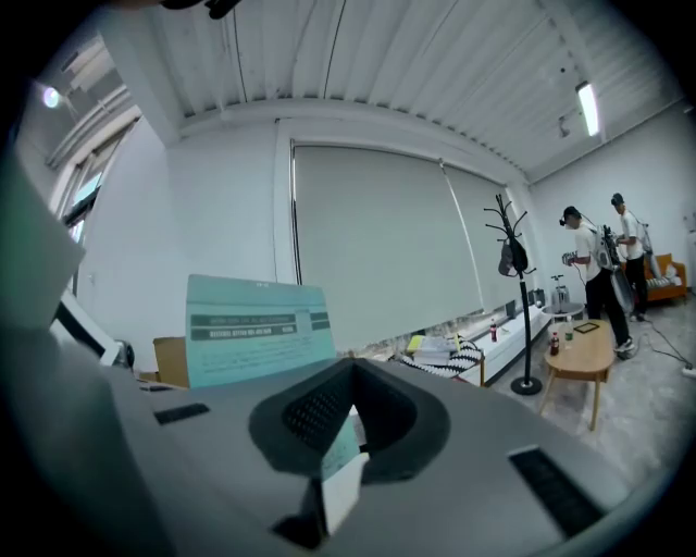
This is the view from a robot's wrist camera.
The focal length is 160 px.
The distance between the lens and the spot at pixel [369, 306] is 1.19 m.
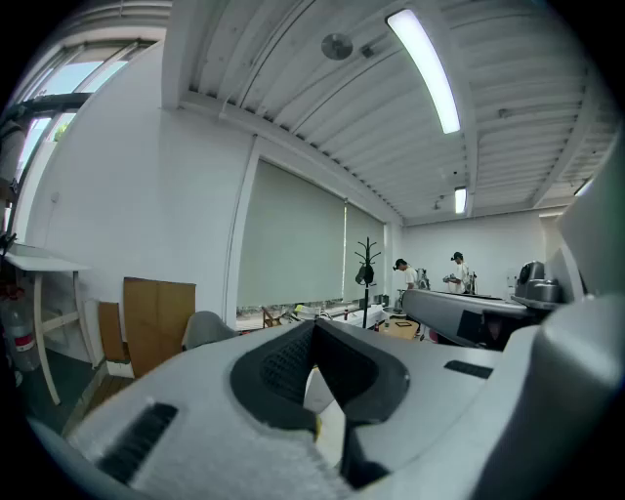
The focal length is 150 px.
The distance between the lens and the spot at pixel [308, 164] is 1.93 m.
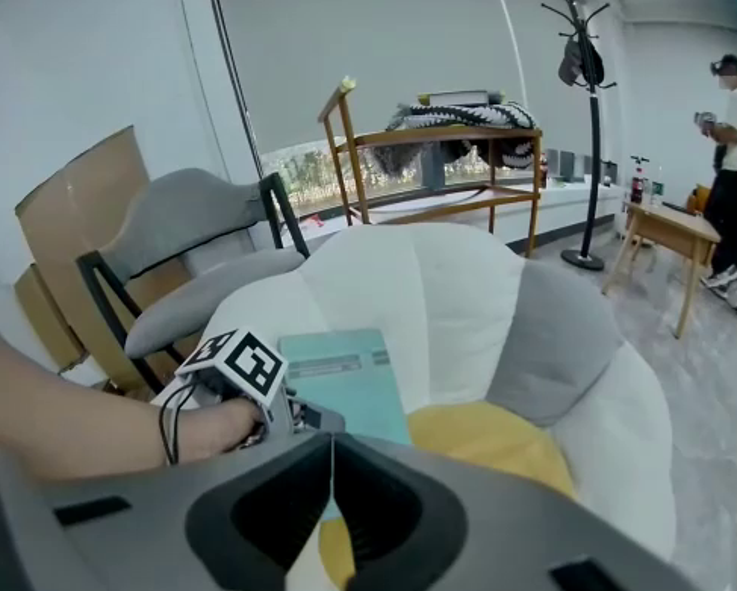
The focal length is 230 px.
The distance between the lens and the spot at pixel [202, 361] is 0.16 m.
